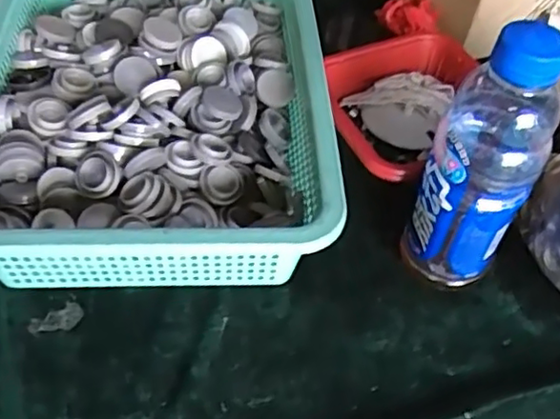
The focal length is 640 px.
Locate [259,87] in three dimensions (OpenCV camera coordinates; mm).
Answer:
(-17, -104, 548)

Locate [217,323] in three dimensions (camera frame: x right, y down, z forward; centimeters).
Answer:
(-4.5, 8.3, 46.1)

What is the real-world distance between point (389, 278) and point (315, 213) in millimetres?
113

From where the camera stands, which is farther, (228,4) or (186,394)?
(228,4)

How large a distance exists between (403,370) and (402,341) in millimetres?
23

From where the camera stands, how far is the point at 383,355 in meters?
0.455

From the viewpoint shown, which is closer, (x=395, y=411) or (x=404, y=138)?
(x=395, y=411)

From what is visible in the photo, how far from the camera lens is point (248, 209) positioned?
1.584 feet

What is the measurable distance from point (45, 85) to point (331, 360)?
0.308 meters

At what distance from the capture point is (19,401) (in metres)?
0.414

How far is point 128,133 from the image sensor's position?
18.86 inches

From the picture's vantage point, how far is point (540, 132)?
387mm

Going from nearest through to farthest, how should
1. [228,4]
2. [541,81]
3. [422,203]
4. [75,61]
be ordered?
[541,81] → [422,203] → [75,61] → [228,4]

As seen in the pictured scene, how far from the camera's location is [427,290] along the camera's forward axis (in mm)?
493

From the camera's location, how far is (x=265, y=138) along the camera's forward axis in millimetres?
522

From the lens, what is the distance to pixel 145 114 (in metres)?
0.487

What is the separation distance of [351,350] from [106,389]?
17.1cm

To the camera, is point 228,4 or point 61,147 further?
point 228,4

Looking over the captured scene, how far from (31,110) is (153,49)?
11.4 cm

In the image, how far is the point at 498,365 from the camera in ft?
1.493

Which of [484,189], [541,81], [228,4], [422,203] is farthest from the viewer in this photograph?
[228,4]

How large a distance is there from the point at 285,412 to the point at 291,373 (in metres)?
0.029

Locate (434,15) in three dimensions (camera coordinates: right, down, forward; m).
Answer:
(0.165, -0.207, 0.691)
